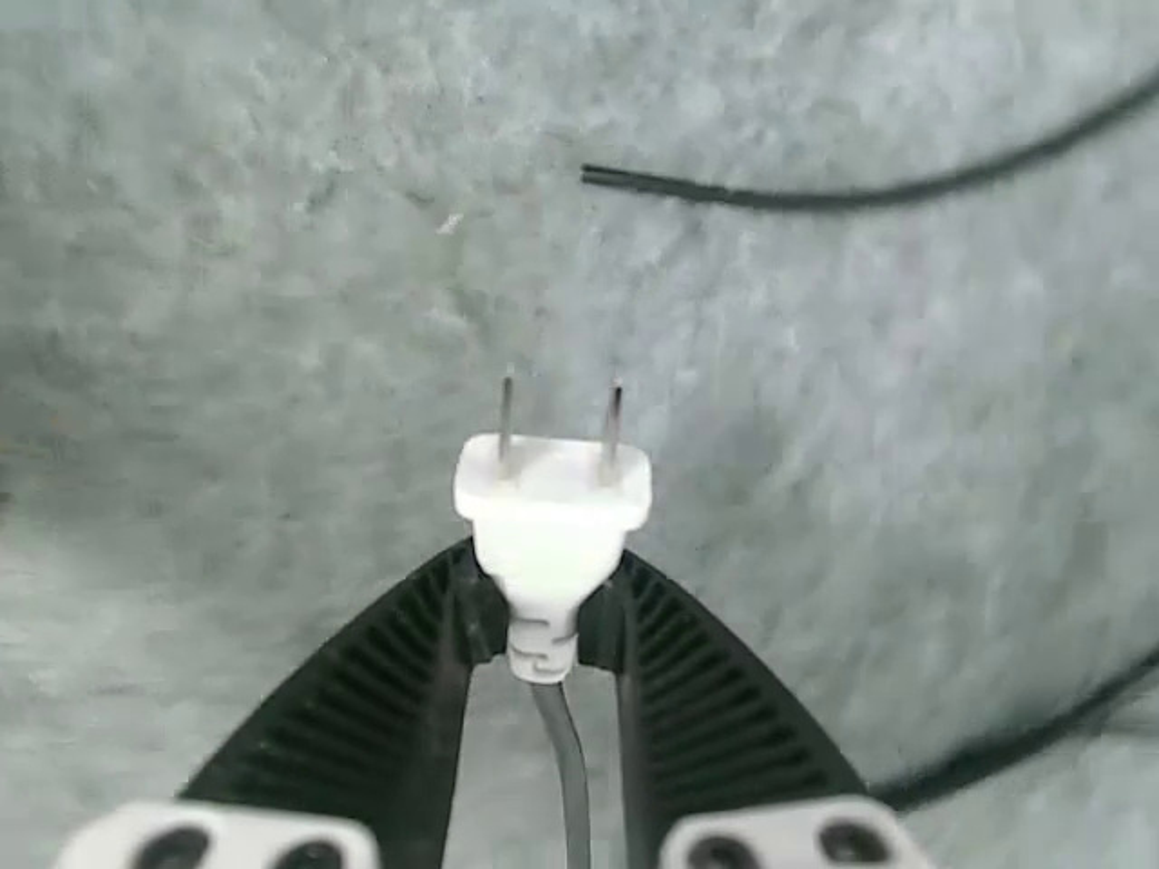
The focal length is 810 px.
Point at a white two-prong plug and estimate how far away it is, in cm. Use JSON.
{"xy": [553, 506], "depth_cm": 10.3}
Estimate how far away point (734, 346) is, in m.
0.17
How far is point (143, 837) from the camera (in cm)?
7.0
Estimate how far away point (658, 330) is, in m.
0.17
